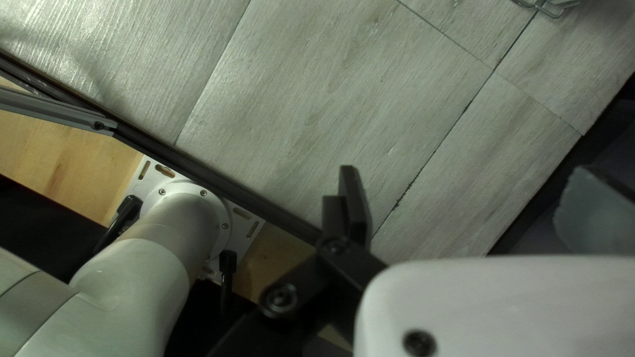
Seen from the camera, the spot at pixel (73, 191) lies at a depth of 19 in.
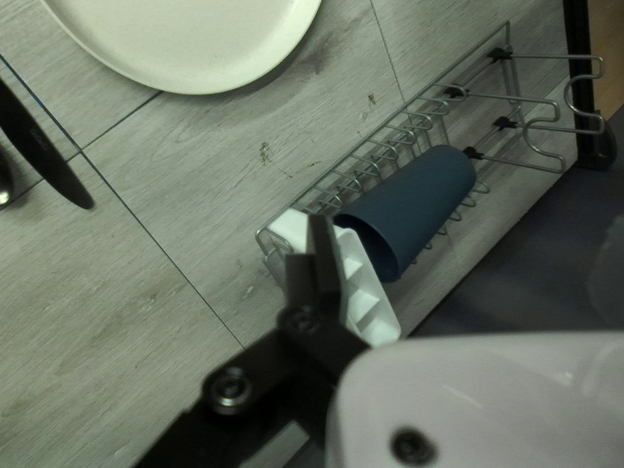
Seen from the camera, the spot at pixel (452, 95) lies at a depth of 22 in.
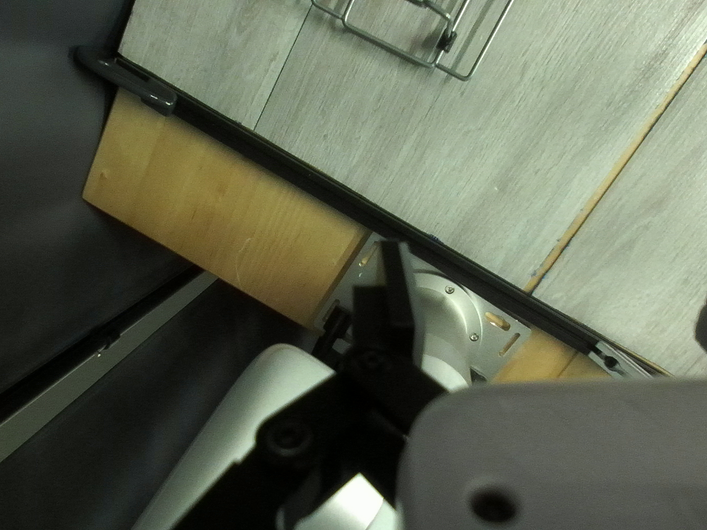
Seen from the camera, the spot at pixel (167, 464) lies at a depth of 24 in.
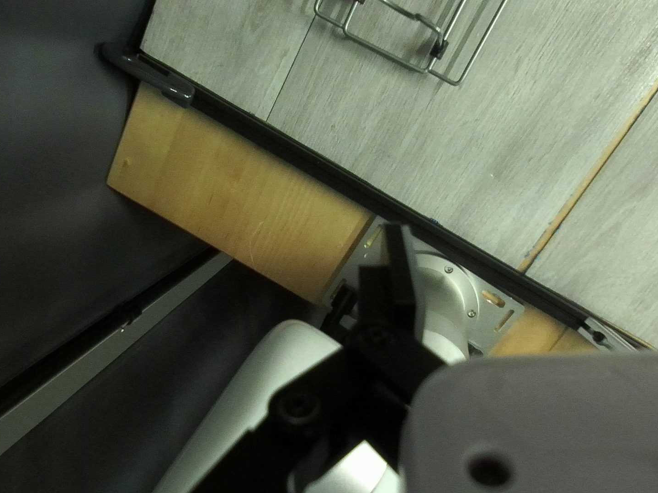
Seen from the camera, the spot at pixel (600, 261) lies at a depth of 19 in.
